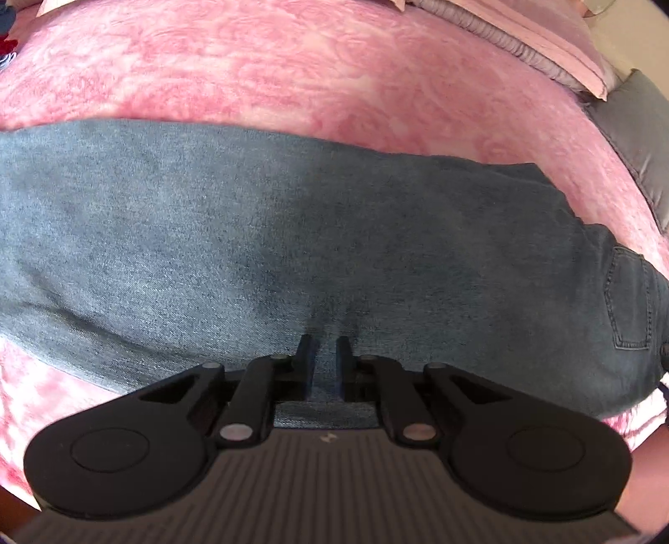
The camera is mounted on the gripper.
Looking at the surface at (218, 197) and the surface at (278, 9), the one further back is the surface at (278, 9).
The Euclidean distance from the surface at (436, 78) to the surface at (278, 9) measures 271 millimetres.
The Euclidean distance from the surface at (459, 92) to the surface at (539, 253) measures 277 millimetres.
By my estimate, the surface at (459, 92) is 377 millimetres from the camera.
The surface at (410, 128) has a depth from the camera of 302 millimetres.
The surface at (539, 253) sits deeper in the scene than the surface at (171, 359), by 92 millimetres.
The camera sees the surface at (436, 78) at a depth of 376 millimetres.
The distance from the surface at (410, 128) to the surface at (218, 197) is 217 millimetres.
